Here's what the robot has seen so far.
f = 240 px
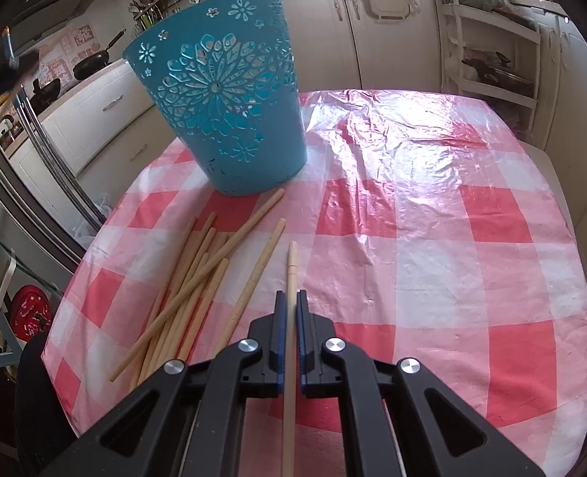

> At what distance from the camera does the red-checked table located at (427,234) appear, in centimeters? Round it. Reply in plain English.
14 centimeters.
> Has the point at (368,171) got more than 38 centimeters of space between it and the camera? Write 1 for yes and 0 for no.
0
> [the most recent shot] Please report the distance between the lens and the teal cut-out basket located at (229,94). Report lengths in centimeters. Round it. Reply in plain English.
Somewhere near 13 centimeters.
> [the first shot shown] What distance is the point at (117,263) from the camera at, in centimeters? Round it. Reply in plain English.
That's 19 centimeters.
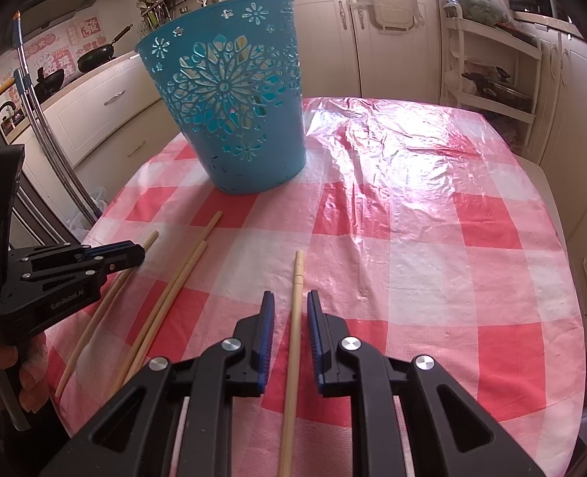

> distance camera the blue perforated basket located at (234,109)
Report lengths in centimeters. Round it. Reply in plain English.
14 centimeters or so.
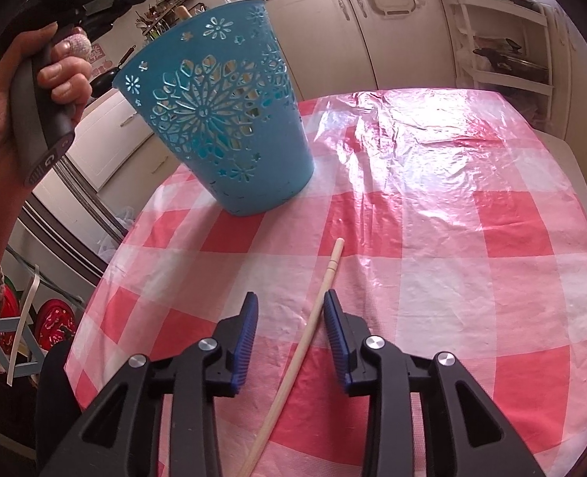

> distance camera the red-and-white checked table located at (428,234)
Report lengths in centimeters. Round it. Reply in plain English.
The depth is 13 centimeters.
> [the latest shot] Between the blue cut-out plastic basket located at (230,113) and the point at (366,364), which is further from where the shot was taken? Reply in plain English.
The blue cut-out plastic basket located at (230,113), it's more distant.
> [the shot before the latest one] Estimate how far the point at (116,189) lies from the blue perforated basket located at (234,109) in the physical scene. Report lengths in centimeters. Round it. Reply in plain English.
approx 123 centimeters
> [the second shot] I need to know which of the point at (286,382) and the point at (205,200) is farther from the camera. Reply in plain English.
That's the point at (205,200).
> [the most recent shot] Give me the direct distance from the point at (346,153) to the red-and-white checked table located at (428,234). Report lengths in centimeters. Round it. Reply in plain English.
Estimated: 12 centimeters.
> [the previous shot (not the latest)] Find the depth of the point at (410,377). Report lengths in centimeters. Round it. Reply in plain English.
Roughly 6 centimeters from the viewpoint.
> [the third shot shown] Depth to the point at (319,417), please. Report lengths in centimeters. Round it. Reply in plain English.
Somewhere near 9 centimeters.
